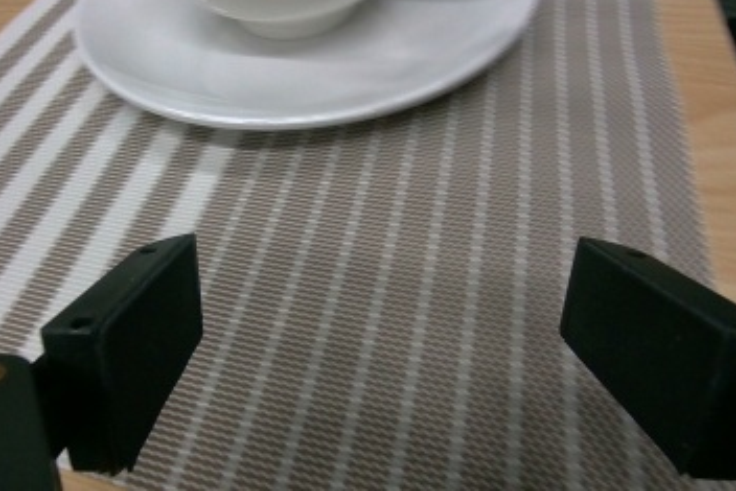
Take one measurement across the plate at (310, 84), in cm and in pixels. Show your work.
True size ≈ 15.5 cm
Edge pixels: (84, 59), (494, 59)
Size in the image = 494 − 84 = 410 px
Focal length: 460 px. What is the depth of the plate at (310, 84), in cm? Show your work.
Distance from the camera = focal length × true size ÷ size in the image = 460 × 15.5 ÷ 410 = 17.4 cm
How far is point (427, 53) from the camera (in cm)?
18.2
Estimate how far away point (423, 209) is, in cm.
14.5
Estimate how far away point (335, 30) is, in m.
0.197
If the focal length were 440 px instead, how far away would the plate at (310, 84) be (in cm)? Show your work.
Distance from the camera = focal length × true size ÷ size in the image = 440 × 15.5 ÷ 410 = 16.6 cm
